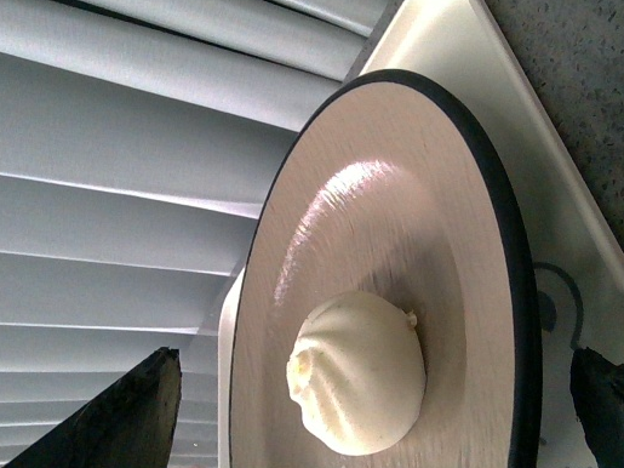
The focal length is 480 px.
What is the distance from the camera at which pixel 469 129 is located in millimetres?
128

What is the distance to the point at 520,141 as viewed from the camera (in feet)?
0.56

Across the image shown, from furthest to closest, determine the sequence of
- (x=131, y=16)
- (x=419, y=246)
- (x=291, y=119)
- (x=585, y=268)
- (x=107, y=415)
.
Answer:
(x=291, y=119), (x=131, y=16), (x=419, y=246), (x=585, y=268), (x=107, y=415)

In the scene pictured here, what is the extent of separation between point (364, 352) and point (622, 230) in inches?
3.38

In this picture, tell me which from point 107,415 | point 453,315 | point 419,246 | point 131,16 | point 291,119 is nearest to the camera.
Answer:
point 107,415

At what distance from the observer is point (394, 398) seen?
0.502 ft

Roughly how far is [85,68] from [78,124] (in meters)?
0.08

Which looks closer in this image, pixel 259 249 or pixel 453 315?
pixel 453 315

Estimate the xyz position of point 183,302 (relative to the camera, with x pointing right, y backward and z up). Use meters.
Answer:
(-0.169, -0.639, -0.091)

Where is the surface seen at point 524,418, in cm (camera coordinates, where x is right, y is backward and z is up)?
(4.2, -9.3, -3.7)

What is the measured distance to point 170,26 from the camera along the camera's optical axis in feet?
0.98

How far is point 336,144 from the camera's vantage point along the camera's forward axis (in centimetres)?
22.2

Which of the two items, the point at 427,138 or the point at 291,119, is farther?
the point at 291,119

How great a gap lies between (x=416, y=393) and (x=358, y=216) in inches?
3.63

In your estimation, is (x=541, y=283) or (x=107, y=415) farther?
(x=541, y=283)

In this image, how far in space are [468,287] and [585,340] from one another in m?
0.04

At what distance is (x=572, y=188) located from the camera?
14.8 cm

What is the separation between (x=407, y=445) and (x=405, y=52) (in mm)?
191

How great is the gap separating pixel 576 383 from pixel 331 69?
0.27m

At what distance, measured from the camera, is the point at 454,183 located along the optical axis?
0.14m

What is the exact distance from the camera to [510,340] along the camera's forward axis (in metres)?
0.10

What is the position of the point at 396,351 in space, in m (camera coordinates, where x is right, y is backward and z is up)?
(0.029, -0.161, -0.040)

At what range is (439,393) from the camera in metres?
0.16
